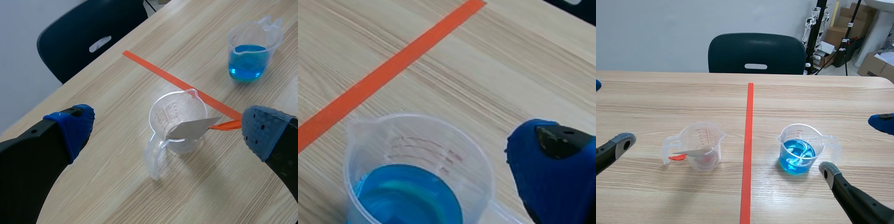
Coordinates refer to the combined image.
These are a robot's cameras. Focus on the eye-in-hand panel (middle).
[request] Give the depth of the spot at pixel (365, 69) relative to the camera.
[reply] That's 17.7 in.
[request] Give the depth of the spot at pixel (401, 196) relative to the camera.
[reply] That's 13.3 in.
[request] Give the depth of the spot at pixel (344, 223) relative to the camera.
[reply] That's 13.2 in.
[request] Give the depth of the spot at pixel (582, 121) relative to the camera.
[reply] That's 18.7 in.
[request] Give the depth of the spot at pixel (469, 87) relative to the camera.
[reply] That's 18.5 in.
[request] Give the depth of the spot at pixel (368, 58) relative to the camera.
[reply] That's 18.2 in.
